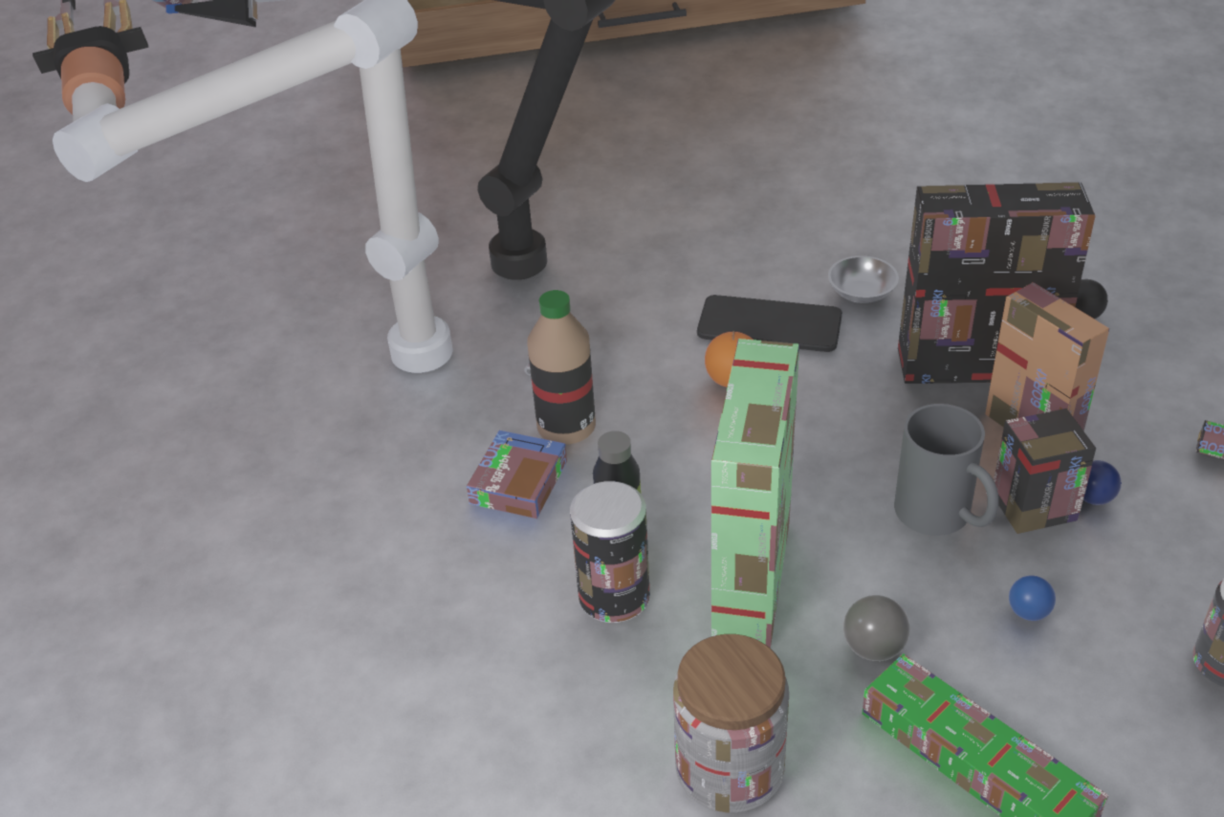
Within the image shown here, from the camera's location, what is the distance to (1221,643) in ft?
3.656

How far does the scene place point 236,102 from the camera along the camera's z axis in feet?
4.140

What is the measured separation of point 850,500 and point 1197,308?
509 millimetres

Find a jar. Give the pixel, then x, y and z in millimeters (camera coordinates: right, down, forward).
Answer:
(731, 722), at (88, 231, 999)

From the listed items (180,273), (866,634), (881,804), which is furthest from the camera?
(180,273)

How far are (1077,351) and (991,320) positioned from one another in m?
0.143

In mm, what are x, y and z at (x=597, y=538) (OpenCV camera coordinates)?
(-13, 110, 1151)

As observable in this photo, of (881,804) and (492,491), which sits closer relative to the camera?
(881,804)

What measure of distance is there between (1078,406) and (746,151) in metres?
0.667

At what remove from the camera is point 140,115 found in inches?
49.62

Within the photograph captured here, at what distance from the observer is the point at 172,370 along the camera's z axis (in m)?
1.530

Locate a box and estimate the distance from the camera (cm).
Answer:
(753, 488), 107.1 cm

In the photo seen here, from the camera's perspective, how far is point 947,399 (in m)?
1.431

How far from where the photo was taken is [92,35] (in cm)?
135.1

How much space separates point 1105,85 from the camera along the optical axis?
74.84 inches

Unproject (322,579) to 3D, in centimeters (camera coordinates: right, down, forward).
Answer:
(-27.4, 16.2, 128.5)

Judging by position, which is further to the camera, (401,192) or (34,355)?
(34,355)

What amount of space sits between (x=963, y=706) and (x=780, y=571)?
0.694 ft

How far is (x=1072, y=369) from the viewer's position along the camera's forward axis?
1.275m
